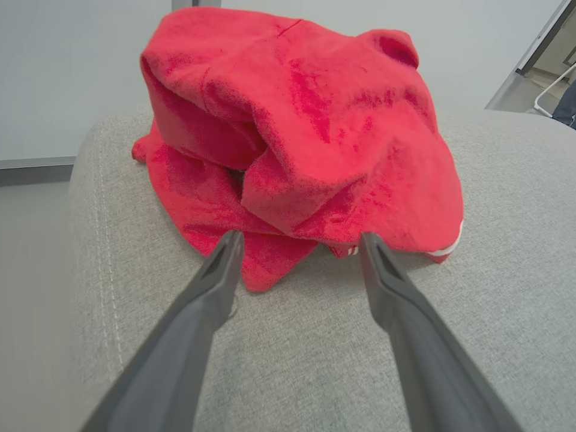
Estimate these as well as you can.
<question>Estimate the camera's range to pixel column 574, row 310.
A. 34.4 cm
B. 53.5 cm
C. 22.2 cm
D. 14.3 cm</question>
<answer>C. 22.2 cm</answer>
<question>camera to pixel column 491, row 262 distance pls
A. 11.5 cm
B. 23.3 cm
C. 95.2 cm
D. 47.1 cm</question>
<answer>B. 23.3 cm</answer>
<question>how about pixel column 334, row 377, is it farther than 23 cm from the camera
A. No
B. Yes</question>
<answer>A. No</answer>
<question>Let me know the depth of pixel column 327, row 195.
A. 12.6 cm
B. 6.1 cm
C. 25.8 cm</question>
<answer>A. 12.6 cm</answer>
